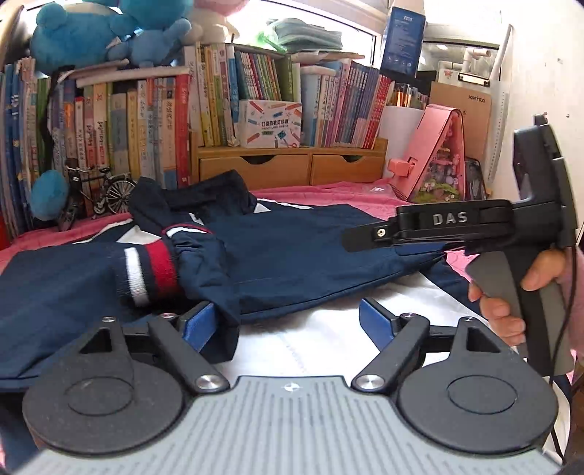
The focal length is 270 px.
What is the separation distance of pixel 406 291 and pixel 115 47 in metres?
0.555

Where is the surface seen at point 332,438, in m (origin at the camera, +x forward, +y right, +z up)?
(0.043, 0.008, -0.039)

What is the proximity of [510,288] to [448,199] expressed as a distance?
1.616ft

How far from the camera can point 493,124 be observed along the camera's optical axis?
0.527 meters

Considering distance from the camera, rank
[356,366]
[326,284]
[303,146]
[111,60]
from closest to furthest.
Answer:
[356,366] < [326,284] < [111,60] < [303,146]

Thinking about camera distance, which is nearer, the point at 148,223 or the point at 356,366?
the point at 356,366

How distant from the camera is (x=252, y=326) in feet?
0.665

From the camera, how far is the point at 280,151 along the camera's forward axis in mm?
517

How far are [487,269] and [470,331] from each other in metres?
0.117

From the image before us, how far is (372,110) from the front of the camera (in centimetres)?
64.0

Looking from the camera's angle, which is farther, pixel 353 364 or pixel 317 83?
pixel 317 83

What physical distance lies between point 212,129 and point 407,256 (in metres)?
0.421

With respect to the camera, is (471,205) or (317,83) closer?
(471,205)

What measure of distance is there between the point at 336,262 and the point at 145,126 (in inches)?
14.99

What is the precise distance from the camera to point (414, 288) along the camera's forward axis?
0.269 metres

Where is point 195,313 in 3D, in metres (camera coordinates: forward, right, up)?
(0.117, -0.044, -0.035)

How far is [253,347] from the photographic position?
0.183 metres

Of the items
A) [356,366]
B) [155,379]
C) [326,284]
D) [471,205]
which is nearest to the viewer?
[155,379]

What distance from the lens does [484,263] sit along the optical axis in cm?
16.6

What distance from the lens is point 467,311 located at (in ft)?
0.771

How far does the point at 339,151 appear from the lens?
0.592 m

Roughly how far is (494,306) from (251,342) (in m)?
0.186

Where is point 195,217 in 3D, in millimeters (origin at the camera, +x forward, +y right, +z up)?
(371, -136, 27)
